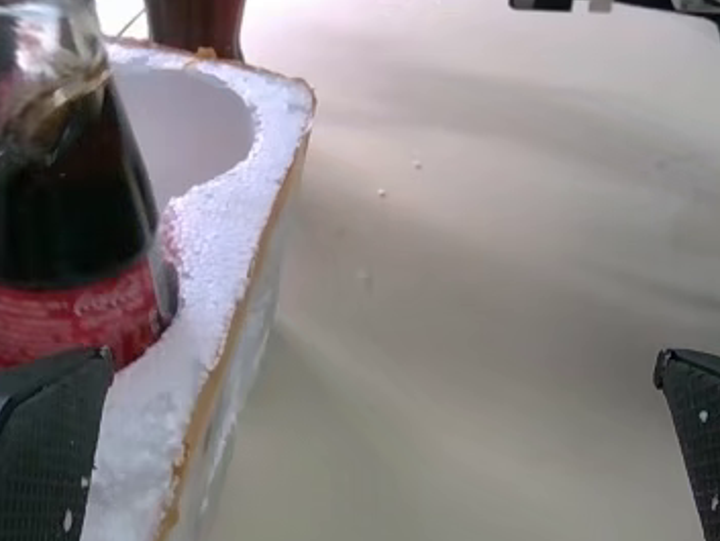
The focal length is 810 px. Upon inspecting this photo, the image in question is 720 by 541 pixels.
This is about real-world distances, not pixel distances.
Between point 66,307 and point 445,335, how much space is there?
0.184 metres

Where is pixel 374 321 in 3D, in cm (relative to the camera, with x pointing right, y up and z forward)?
(0.5, -2.0, 31.9)

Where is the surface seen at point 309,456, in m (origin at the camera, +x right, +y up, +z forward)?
(-0.017, -0.061, 0.263)

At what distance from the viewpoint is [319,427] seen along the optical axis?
27.3cm

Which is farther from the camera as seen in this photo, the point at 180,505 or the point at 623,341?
the point at 623,341

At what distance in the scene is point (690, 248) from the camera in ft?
1.285

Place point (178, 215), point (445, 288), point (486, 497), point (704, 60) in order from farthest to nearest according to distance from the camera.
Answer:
point (704, 60) → point (445, 288) → point (486, 497) → point (178, 215)

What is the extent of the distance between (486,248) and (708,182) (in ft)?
0.506

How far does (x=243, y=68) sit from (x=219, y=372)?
12.9 centimetres

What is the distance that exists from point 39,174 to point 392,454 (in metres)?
0.161

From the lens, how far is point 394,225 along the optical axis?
369mm

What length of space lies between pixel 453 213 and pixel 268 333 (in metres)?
0.131

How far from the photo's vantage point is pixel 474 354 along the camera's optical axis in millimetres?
313

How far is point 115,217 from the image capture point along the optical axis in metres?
0.161

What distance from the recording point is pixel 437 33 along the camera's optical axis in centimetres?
53.5

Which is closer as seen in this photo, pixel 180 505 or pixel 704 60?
pixel 180 505

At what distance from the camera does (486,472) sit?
0.885 ft

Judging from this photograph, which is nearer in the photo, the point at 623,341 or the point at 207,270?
the point at 207,270

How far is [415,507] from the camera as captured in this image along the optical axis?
254 millimetres

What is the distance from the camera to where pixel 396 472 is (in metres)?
0.264

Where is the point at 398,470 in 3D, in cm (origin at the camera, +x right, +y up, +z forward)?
(1.3, -6.6, 26.5)

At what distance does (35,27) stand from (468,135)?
323 millimetres

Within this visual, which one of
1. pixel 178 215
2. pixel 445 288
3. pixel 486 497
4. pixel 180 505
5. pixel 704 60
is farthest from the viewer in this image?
pixel 704 60
